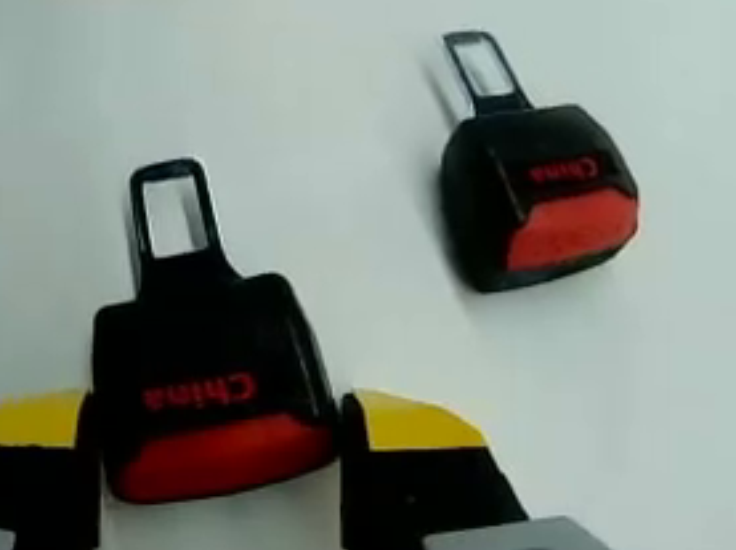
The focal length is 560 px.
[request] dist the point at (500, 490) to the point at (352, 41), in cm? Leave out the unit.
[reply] 17.2
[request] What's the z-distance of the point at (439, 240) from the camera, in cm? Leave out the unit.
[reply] 17.3
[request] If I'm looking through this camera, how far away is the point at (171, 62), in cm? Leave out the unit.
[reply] 18.3
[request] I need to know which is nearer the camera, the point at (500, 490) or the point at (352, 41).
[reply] point at (500, 490)
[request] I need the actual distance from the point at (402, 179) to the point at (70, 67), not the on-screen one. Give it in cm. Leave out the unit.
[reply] 12.7
